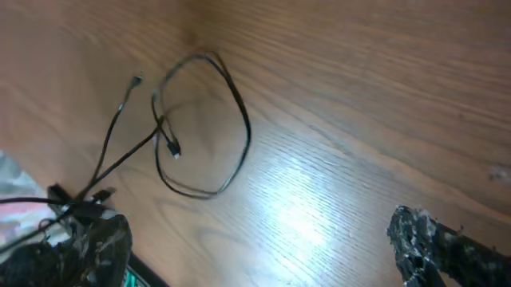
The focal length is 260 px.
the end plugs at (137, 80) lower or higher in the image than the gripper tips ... higher
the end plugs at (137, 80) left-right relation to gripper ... left
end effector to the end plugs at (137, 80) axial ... 34.9 cm
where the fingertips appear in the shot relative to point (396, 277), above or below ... above
